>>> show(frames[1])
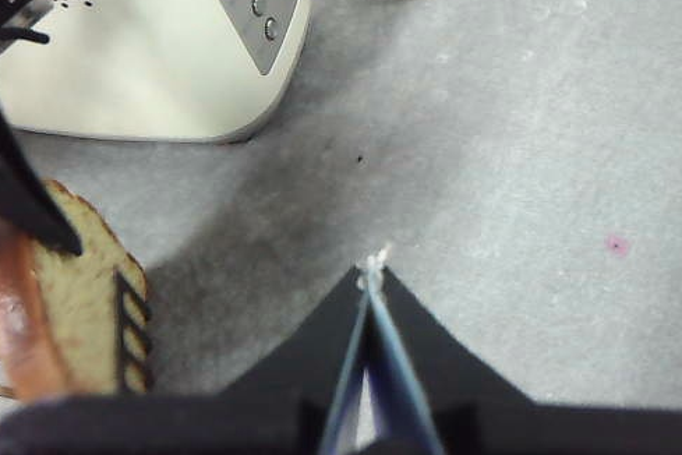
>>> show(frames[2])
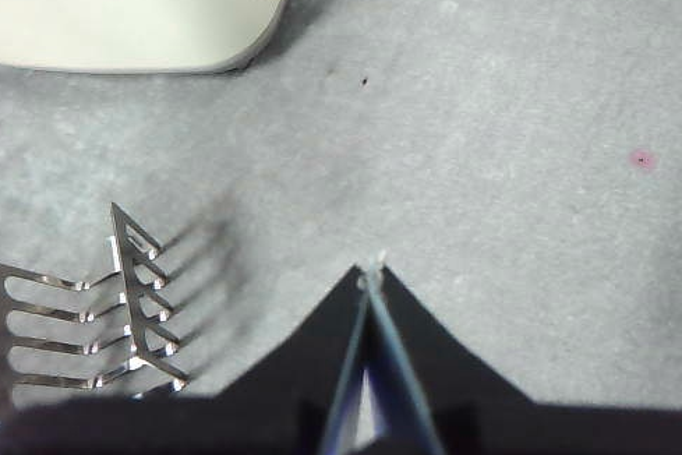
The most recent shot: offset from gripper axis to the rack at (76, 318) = 175 millimetres to the left, 147 millimetres down.
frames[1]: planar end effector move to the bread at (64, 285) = 138 millimetres to the left, 80 millimetres down.
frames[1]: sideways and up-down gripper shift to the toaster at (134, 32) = 127 millimetres to the left, 14 millimetres up.
